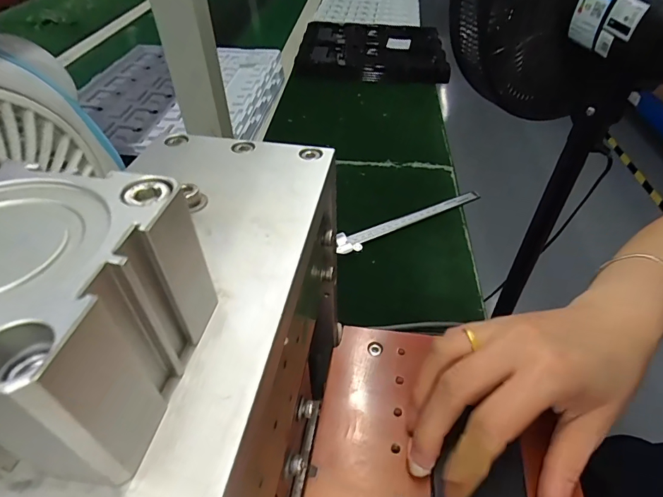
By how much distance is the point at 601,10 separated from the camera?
450mm

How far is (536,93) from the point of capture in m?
0.555

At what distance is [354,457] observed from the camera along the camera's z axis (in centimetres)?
21.7

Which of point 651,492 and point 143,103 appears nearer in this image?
point 651,492

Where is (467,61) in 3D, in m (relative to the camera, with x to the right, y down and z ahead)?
(0.189, -0.261, 0.564)

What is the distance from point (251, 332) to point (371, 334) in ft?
0.549

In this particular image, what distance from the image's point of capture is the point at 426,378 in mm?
217

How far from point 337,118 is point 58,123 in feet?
1.503

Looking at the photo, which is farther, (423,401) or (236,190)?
(423,401)

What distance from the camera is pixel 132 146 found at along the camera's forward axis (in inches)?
22.85

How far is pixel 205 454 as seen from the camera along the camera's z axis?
94 millimetres

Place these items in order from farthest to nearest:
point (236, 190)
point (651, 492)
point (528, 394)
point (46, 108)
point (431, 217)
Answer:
point (431, 217), point (46, 108), point (651, 492), point (528, 394), point (236, 190)

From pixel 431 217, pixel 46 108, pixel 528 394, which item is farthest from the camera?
pixel 431 217

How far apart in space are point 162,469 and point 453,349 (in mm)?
160

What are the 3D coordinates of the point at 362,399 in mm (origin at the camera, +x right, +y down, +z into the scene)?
(19, 88, 242)

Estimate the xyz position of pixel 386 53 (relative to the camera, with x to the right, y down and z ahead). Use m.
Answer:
(0.120, -0.417, 0.882)

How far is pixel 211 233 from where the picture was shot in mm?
146

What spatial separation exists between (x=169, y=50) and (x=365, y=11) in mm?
913

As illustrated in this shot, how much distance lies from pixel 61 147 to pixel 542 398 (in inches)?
14.91

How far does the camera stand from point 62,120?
1.135 feet

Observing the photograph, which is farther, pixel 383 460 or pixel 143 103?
pixel 143 103

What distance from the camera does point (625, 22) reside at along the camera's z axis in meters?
0.421

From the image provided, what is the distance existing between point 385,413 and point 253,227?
14.5 cm
